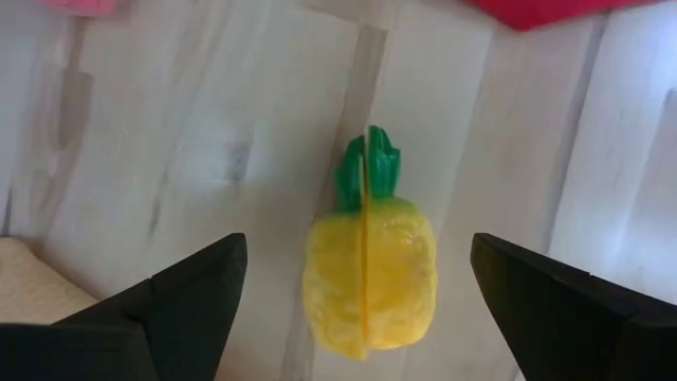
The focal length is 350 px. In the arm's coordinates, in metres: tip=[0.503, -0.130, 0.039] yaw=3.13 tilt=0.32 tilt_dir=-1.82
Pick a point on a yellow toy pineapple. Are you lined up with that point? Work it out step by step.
Yellow toy pineapple: pixel (370, 270)
Spot straight below the gripper: (367, 246)
Error right in the image: about 0.001 m
Error up in the image: about -0.007 m
Image right, in the arm's axes = (cos(yaw), sin(yaw)) = (cos(3.13), sin(3.13)) = (-1.000, 0.012)
Image up, in the arm's axes = (-sin(yaw), cos(yaw)) = (-0.012, -1.000)
Move = error right * image right + error up * image up = 0.001 * (-1.000, 0.012) + (-0.007) * (-0.012, -1.000) = (-0.001, 0.007) m
Goal = tip + move = (0.503, -0.130) + (-0.001, 0.007) = (0.502, -0.123) m
Length of the move = sqrt((-0.001)^2 + 0.007^2) = 0.007 m
Lined up (within 0.02 m)? 0.007 < 0.02, so yes
